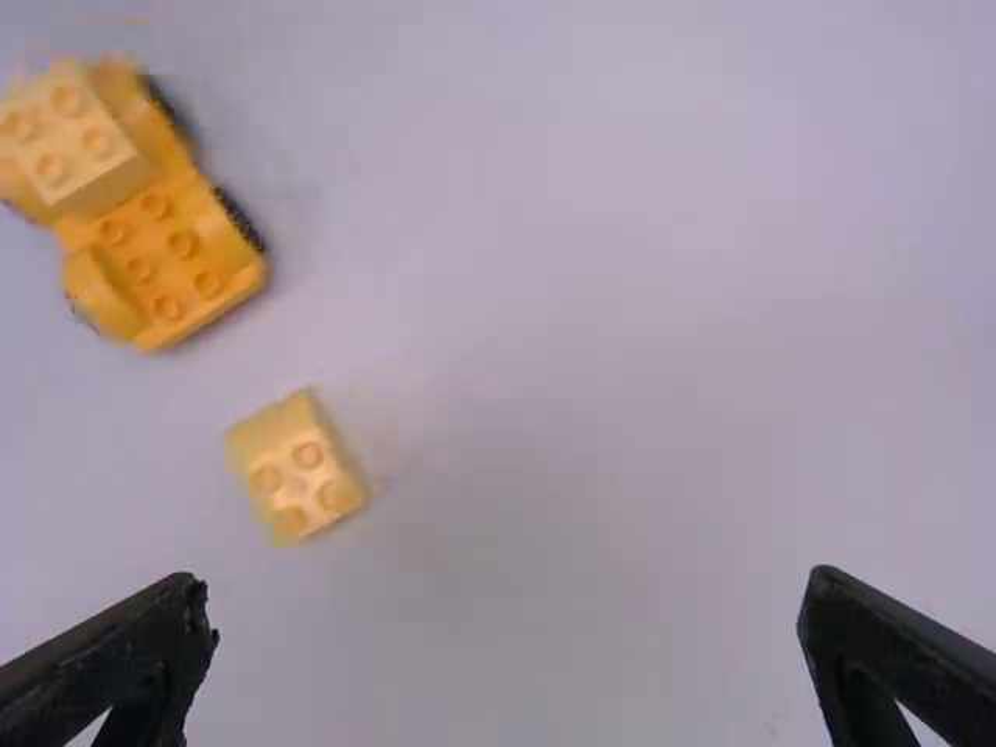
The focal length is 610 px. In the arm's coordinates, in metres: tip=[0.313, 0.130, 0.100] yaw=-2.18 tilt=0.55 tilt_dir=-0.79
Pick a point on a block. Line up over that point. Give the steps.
Block: pixel (302, 481)
Going straight down, the gripper lands at: (467, 506)
Gap right in the picture ≈ -0.056 m
Gap up in the picture ≈ 0.012 m
Picture right, in the arm's axes = (cos(yaw), sin(yaw)) = (cos(-2.18), sin(-2.18)) = (-0.572, -0.820)
Picture up, in the arm's axes = (-sin(yaw), cos(yaw)) = (0.820, -0.572)
Move = gap right × picture right + gap up × picture up = -0.056 × (-0.572, -0.820) + 0.012 × (0.820, -0.572) = (0.042, 0.039) m
New position = tip + move = (0.313, 0.130) + (0.042, 0.039) = (0.355, 0.169) m
Length of the move = √(0.042² + 0.039²) = 0.057 m
Lined up already (within 0.02 m)? 0.057 ≥ 0.02, so no
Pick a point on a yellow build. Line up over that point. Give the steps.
Yellow build: pixel (98, 167)
Going straight down, the gripper lands at: (467, 506)
Gap right in the picture ≈ -0.116 m
Gap up in the picture ≈ 0.110 m
Picture right, in the arm's axes = (cos(yaw), sin(yaw)) = (cos(-2.18), sin(-2.18)) = (-0.572, -0.820)
Picture up, in the arm's axes = (-sin(yaw), cos(yaw)) = (0.820, -0.572)
Move = gap right × picture right + gap up × picture up = -0.116 × (-0.572, -0.820) + 0.110 × (0.820, -0.572) = (0.157, 0.032) m
New position = tip + move = (0.313, 0.130) + (0.157, 0.032) = (0.470, 0.162) m
Length of the move = √(0.157² + 0.032²) = 0.160 m
Lined up already (within 0.02 m)? 0.160 ≥ 0.02, so no
